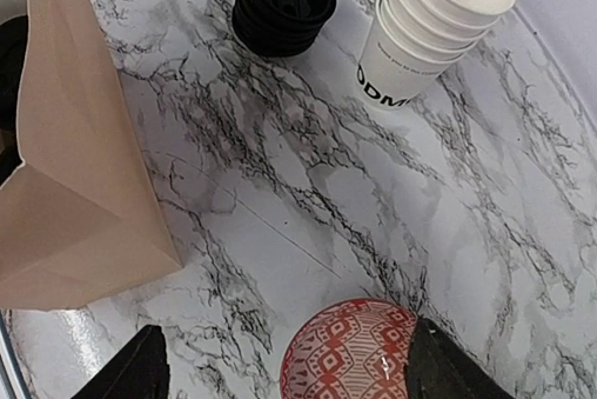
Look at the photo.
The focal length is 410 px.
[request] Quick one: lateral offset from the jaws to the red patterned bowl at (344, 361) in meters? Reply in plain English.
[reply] About 0.049 metres to the right, I think.
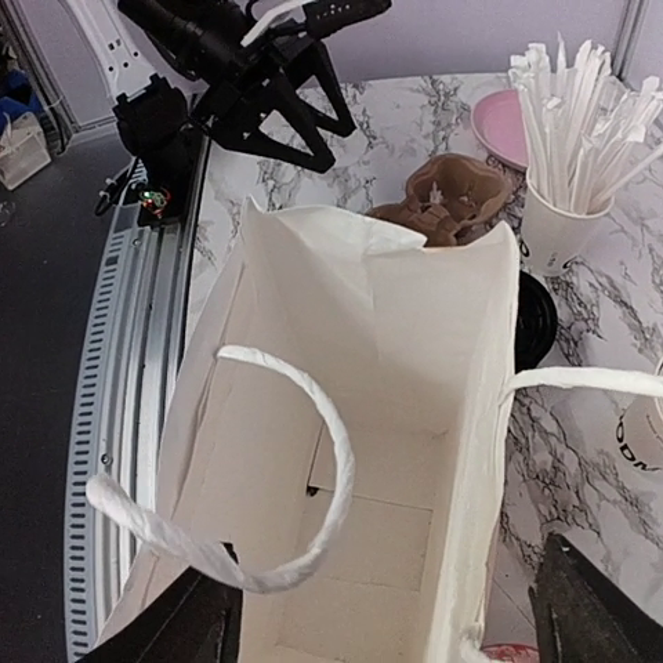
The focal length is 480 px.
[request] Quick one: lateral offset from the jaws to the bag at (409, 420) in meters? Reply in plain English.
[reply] About 0.021 metres to the right, I think.
